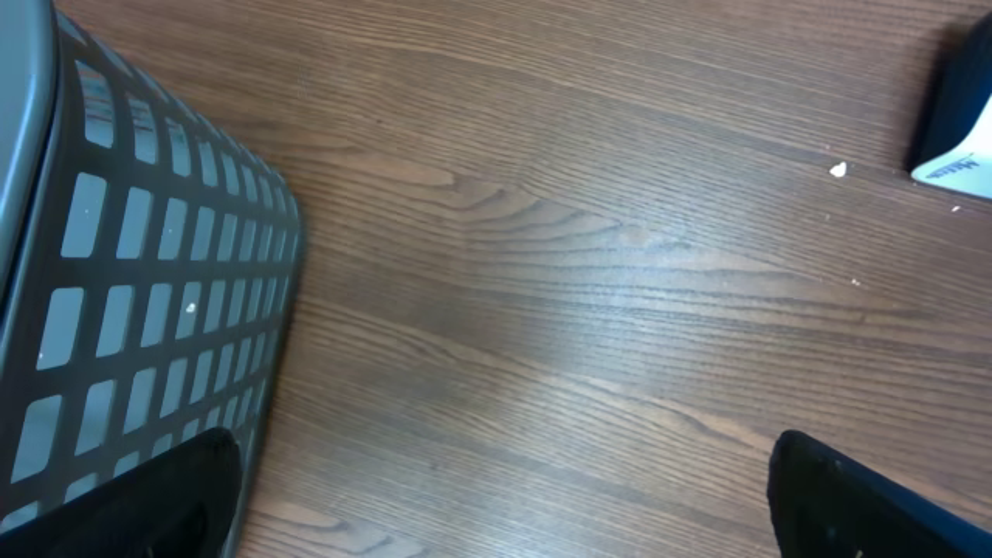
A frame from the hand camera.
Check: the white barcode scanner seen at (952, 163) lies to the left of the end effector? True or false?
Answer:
False
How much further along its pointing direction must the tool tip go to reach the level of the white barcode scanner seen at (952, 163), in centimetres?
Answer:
26.4
